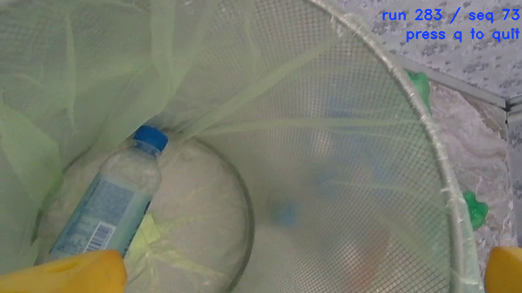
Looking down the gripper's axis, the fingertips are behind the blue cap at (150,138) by 25.9 centimetres.
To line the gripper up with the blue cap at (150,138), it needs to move 15.6 centimetres left.
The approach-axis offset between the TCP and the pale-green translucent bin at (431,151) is 12.4 centimetres.
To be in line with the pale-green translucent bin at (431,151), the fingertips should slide 7.8 centimetres right.
